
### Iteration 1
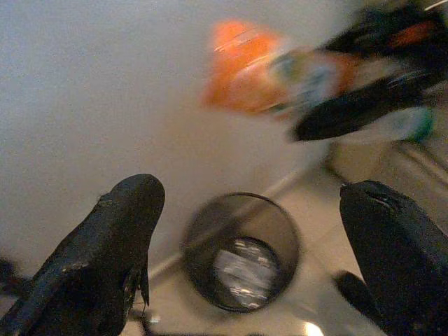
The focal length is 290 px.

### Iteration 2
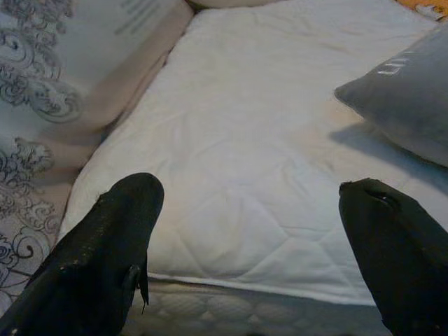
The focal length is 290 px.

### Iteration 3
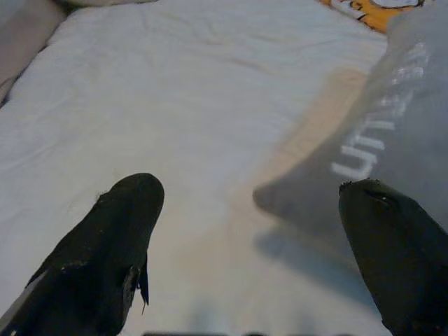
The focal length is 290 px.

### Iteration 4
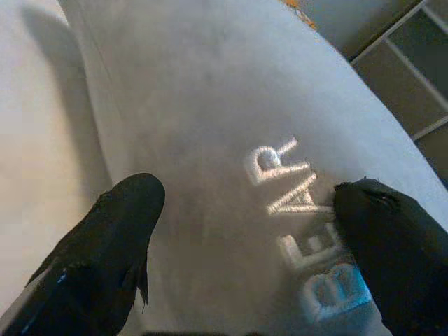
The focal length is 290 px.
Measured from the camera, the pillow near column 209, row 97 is 0.136 meters away.
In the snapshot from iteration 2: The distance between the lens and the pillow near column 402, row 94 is 0.340 meters.
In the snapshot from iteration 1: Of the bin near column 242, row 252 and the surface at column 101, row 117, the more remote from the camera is the bin near column 242, row 252.
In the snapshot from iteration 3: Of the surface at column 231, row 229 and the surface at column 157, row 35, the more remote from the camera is the surface at column 157, row 35.
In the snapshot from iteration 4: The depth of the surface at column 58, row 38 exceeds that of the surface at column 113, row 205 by 0.188 meters.
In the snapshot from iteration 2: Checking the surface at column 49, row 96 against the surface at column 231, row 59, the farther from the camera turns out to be the surface at column 231, row 59.
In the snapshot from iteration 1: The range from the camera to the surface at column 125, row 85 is 0.335 meters.
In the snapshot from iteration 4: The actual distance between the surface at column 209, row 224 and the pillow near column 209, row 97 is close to 0.061 meters.
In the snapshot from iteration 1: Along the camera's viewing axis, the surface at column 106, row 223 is 0.069 meters out.
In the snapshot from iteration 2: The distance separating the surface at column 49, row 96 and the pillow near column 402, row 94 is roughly 0.493 meters.
